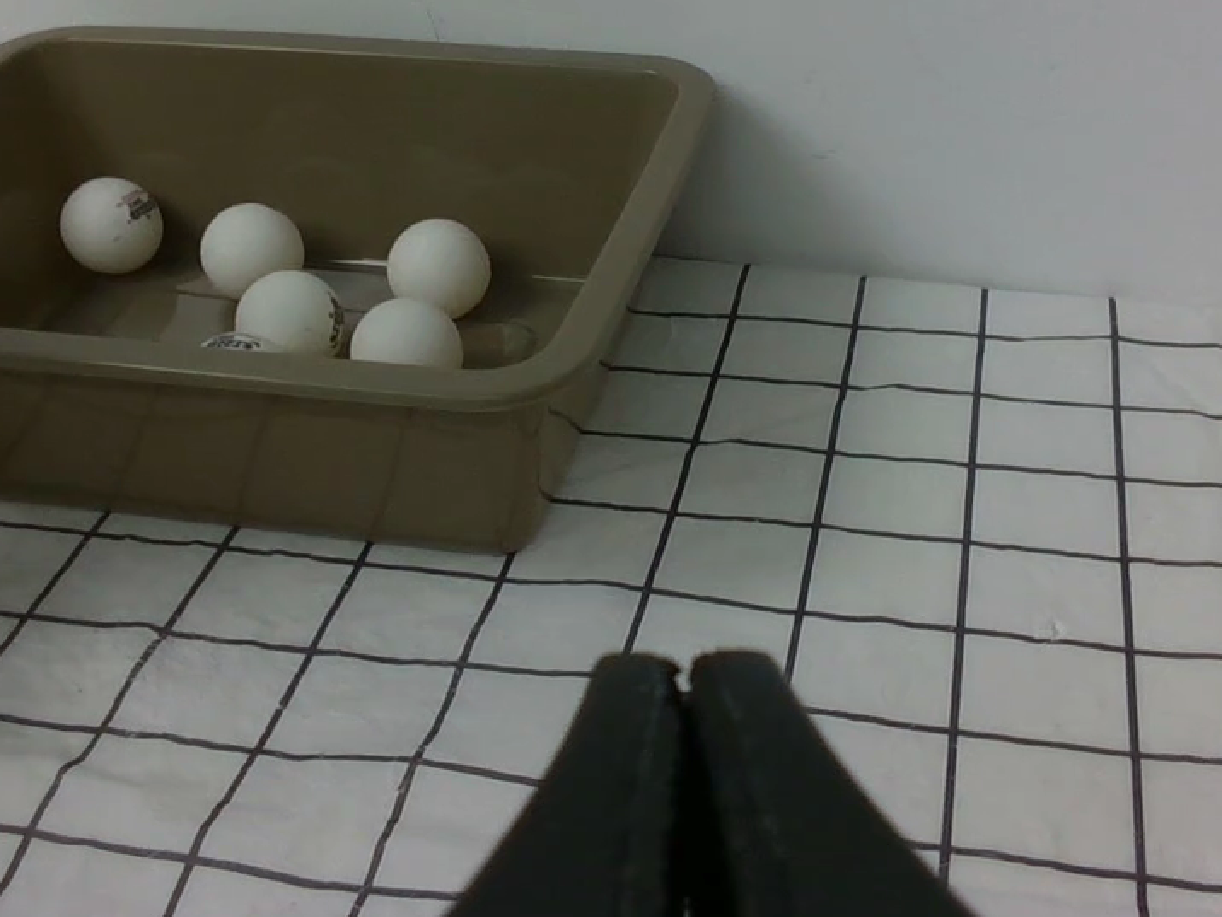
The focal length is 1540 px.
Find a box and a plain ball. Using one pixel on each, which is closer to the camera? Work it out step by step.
Box: pixel (12, 371), depth ≈ 45.5 cm
Plain ball: pixel (437, 256), depth ≈ 59.3 cm
Compare the depths: 45.5 < 59.3
Closer: box
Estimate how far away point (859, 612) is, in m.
0.475
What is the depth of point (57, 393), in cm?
47.6
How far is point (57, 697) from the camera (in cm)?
46.2
